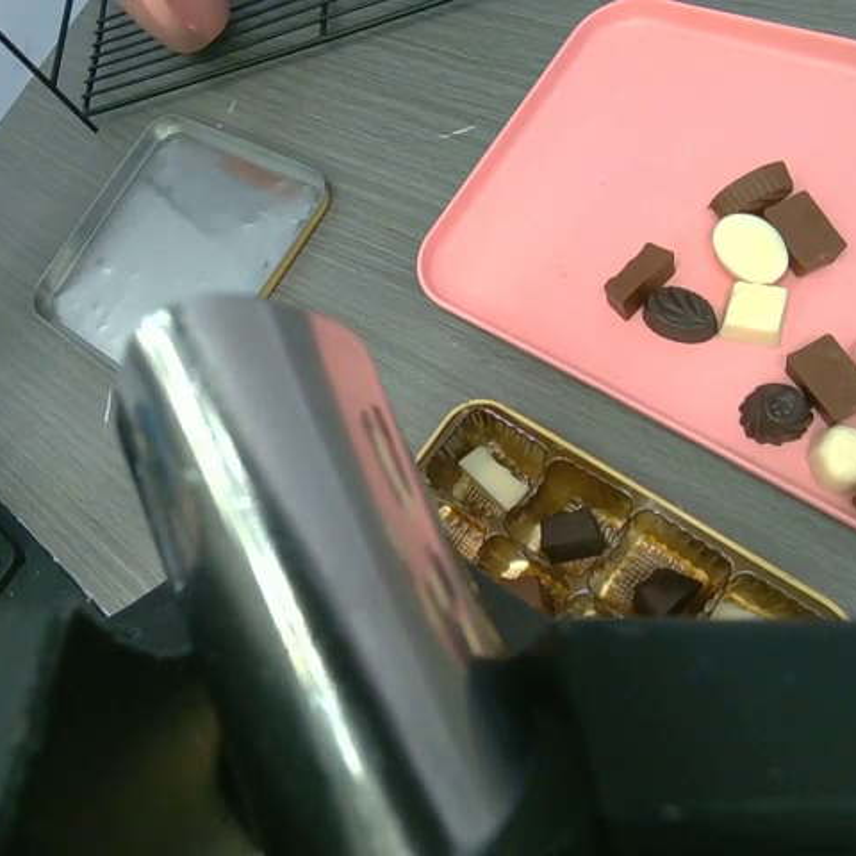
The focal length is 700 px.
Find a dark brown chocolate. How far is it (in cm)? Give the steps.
Position in the image: (823, 370)
Endpoints: (810, 397), (853, 361)
Size in pixels = sqrt((853 - 810)^2 + (397 - 361)^2) = 56 px
Actual size: about 2.3 cm
Depth = focal length * actual size / size in pixels = 700 * 2.3 / 56 = 28.7 cm
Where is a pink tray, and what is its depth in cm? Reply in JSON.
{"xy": [664, 98], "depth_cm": 38.8}
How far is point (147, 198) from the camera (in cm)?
52.6
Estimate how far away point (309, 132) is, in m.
0.484
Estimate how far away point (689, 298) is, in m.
0.340
